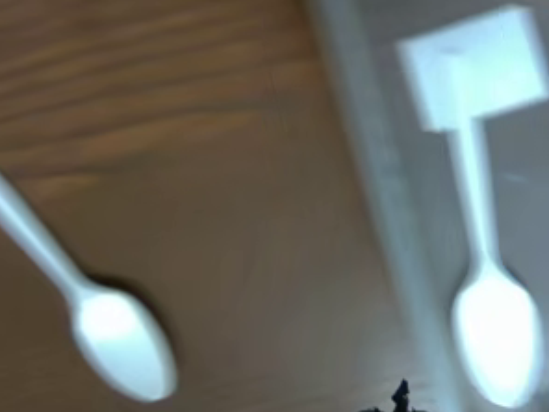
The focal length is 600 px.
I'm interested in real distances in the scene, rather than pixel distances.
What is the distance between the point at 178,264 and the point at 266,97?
9.3 centimetres

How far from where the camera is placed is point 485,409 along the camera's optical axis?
0.937 ft

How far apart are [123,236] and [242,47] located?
0.362 ft

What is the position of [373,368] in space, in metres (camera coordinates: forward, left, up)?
(0.296, -0.050, -0.081)

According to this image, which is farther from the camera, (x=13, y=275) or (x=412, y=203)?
(x=13, y=275)

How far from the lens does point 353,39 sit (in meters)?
0.291

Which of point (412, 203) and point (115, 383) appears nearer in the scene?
point (412, 203)

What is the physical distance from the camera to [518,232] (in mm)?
278

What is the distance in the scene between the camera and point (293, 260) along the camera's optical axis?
30.2 cm

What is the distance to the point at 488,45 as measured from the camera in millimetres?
278

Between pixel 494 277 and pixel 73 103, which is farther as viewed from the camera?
pixel 73 103

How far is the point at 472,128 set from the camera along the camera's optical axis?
0.280 metres

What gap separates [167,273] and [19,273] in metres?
0.075

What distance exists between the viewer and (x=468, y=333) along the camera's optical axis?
0.284 m

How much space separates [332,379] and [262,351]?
0.125 feet

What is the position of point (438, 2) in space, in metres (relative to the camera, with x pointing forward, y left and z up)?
(0.282, -0.078, 0.097)

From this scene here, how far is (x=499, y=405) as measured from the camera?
28.4 centimetres

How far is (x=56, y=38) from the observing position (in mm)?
319

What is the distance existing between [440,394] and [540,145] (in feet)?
0.436

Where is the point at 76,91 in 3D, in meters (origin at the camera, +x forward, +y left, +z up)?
(0.318, 0.094, 0.055)

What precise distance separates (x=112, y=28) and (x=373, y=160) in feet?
0.466
